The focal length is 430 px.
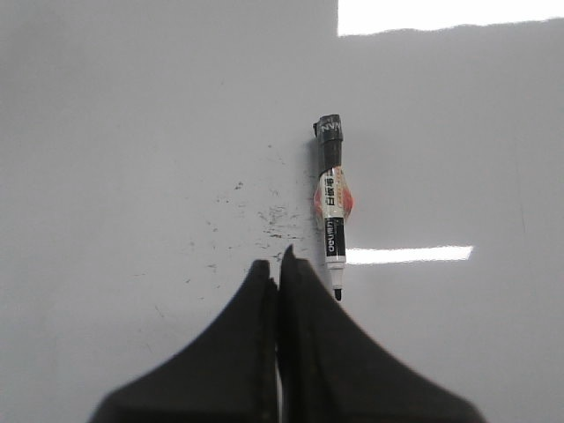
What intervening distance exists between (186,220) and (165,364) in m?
0.279

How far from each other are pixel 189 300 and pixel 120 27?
240mm

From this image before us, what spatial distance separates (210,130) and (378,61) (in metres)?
0.152

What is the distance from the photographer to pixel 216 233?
33.8 cm

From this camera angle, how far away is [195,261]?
33.4cm

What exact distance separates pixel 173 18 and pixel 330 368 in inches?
14.64

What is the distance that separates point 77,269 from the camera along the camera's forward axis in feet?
1.099

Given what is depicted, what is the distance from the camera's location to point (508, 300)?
0.322m

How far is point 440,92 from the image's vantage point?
35.7cm

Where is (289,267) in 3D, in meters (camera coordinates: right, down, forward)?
(0.002, 0.020, 0.115)

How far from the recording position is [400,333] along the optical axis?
0.319m

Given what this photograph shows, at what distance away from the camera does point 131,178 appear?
34.9 cm

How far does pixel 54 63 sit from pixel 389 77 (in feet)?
0.935

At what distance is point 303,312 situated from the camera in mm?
89

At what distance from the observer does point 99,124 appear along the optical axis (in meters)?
0.359

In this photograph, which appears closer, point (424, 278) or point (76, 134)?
point (424, 278)

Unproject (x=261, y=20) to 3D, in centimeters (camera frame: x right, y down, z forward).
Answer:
(-1.9, -14.8, 37.5)

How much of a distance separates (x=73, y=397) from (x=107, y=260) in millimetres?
99

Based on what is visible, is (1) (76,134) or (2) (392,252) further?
(1) (76,134)

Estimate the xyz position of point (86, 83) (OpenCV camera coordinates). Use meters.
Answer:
(-0.165, -0.092, 0.367)

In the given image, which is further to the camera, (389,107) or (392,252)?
(389,107)
